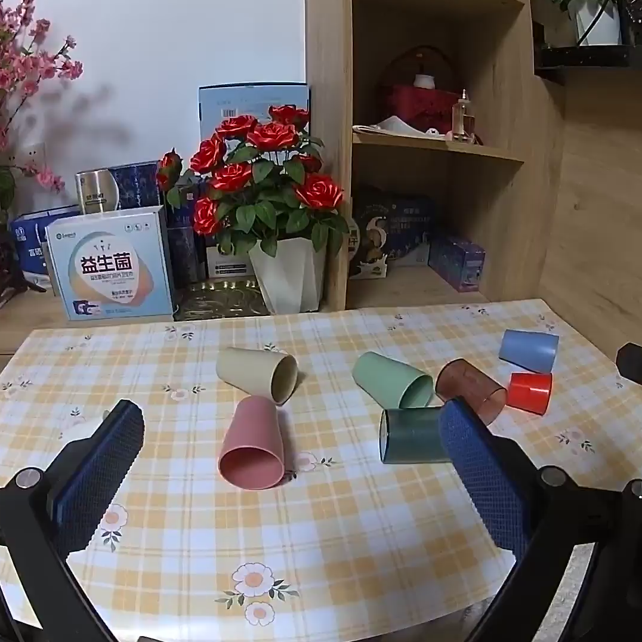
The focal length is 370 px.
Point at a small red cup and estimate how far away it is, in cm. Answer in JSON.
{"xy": [530, 393], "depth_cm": 43.5}
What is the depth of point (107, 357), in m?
0.596
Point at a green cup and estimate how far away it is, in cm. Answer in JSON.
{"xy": [390, 379], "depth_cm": 46.3}
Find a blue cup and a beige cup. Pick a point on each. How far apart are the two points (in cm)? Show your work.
Blue cup: at (528, 351), depth ≈ 52.5 cm
Beige cup: at (257, 373), depth ≈ 48.2 cm
Gap in the image plane ≈ 45.1 cm
Depth gap = 52.5 − 48.2 = 4.3 cm
Distance = √(gap in the image plane² + depth gap²) = √(45.1² + 4.3²) = 45.3 cm
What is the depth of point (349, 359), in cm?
60.0
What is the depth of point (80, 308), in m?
0.758
